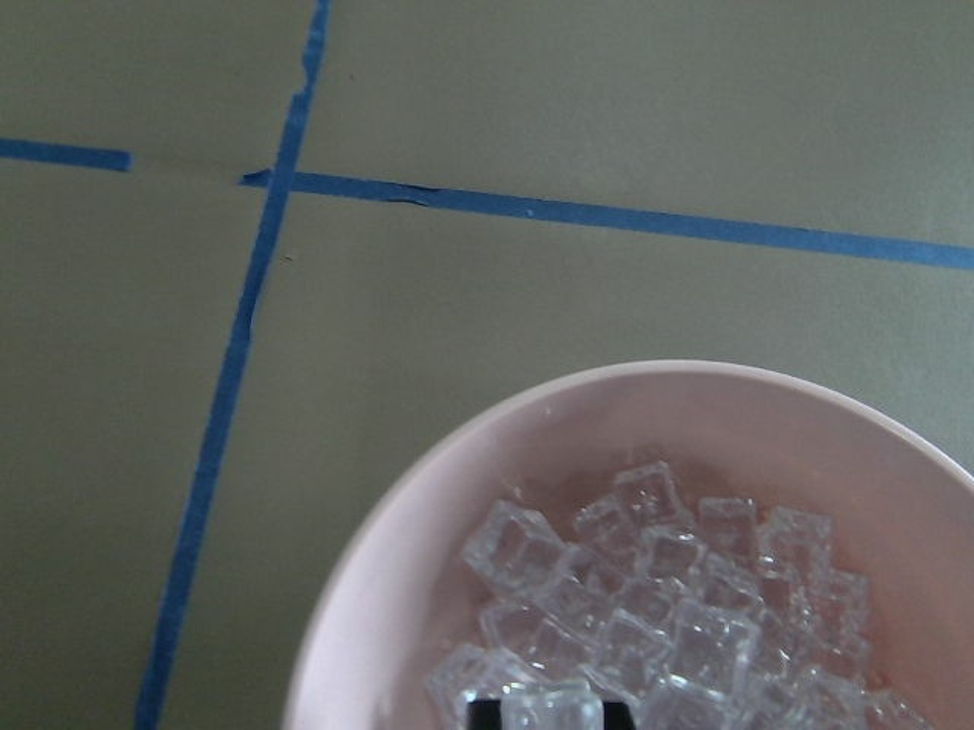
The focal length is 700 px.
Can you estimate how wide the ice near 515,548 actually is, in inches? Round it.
1 inch.

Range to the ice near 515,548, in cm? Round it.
24 centimetres.

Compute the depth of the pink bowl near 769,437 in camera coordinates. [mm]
211 millimetres.

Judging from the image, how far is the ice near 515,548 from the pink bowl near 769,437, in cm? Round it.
9 centimetres.

